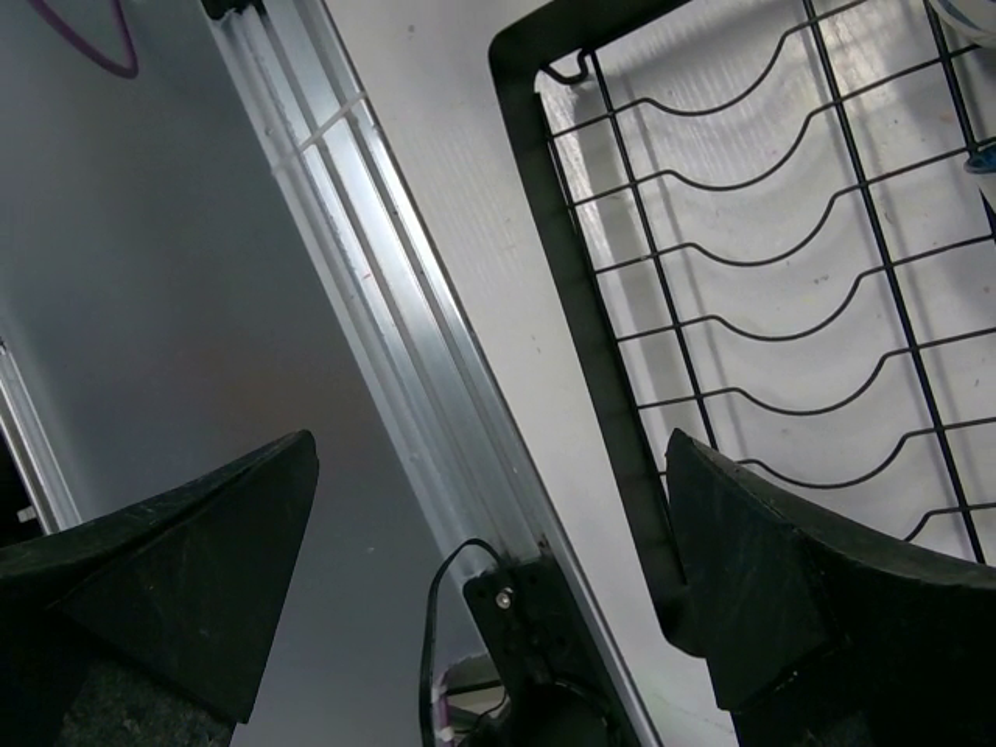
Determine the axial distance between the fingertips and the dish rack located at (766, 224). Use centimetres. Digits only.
15.0
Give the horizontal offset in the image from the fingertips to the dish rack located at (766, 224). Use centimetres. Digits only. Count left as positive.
-12.2
